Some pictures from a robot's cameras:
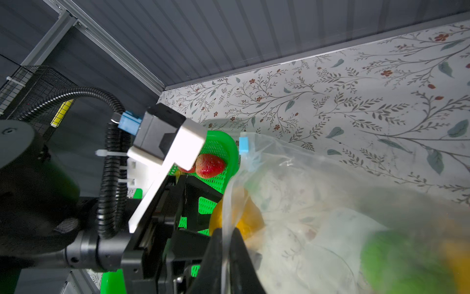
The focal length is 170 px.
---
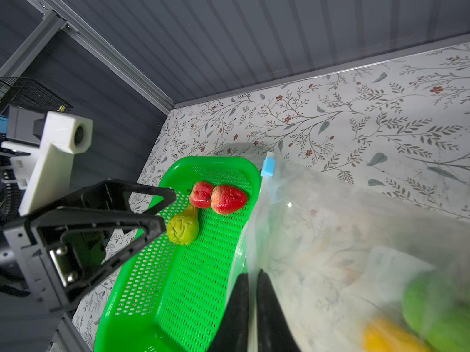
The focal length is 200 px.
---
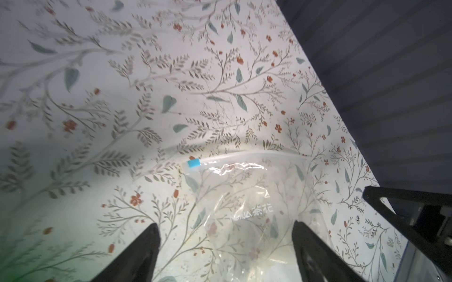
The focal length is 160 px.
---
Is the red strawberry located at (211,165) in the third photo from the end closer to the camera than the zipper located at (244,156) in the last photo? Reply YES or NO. NO
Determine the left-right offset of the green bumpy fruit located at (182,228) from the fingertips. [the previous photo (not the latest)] left by 14 cm
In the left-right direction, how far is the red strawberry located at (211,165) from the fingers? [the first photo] left by 3 cm
